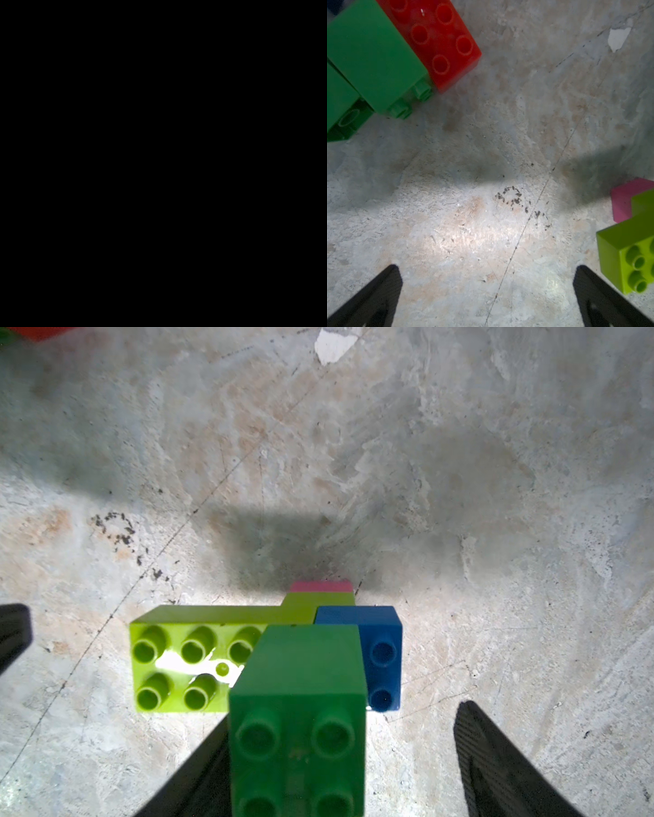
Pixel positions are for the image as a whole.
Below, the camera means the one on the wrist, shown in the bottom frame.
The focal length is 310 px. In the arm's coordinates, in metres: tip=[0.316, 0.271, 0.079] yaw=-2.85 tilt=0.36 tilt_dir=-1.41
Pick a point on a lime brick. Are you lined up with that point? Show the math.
Lime brick: pixel (187, 653)
Where the gripper would land: (350, 719)
Offset right in the image ≈ -0.057 m
Offset up in the image ≈ 0.013 m
Image right, in the arm's axes = (cos(yaw), sin(yaw)) = (cos(-2.85), sin(-2.85)) = (-0.958, -0.287)
Image up, in the arm's axes = (-sin(yaw), cos(yaw)) = (0.287, -0.958)
Move = offset right × image right + offset up × image up = -0.057 × (-0.958, -0.287) + 0.013 × (0.287, -0.958) = (0.058, 0.004) m
New position = tip + move = (0.316, 0.271) + (0.058, 0.004) = (0.374, 0.275) m
Distance to move = √(0.058² + 0.004²) = 0.058 m
Lined up (within 0.02 m)? 0.058 ≥ 0.02, so no
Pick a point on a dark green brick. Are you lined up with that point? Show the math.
Dark green brick: pixel (298, 724)
Where the gripper would land: (350, 719)
Offset right in the image ≈ -0.013 m
Offset up in the image ≈ 0.016 m
Image right, in the arm's axes = (cos(yaw), sin(yaw)) = (cos(-2.85), sin(-2.85)) = (-0.958, -0.287)
Image up, in the arm's axes = (-sin(yaw), cos(yaw)) = (0.287, -0.958)
Move = offset right × image right + offset up × image up = -0.013 × (-0.958, -0.287) + 0.016 × (0.287, -0.958) = (0.017, -0.012) m
New position = tip + move = (0.316, 0.271) + (0.017, -0.012) = (0.333, 0.259) m
Distance to move = √(0.017² + (-0.012)²) = 0.021 m
Lined up (within 0.02 m)? 0.021 ≥ 0.02, so no
